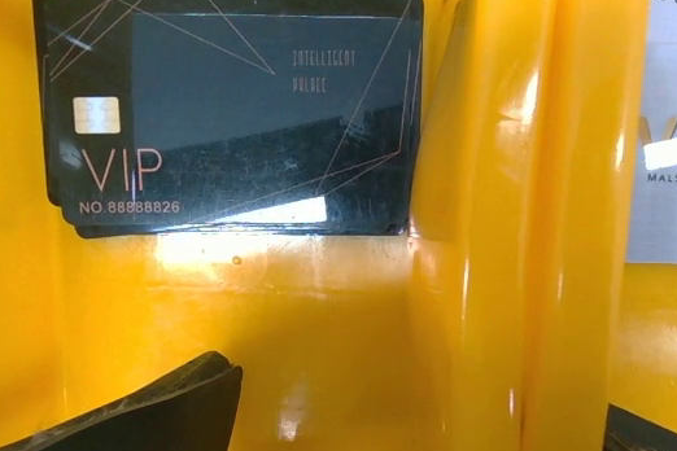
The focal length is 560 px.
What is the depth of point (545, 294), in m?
0.073
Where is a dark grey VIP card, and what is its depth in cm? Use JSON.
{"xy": [234, 115], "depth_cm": 14.0}
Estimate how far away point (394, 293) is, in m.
0.152
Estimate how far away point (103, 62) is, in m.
0.139
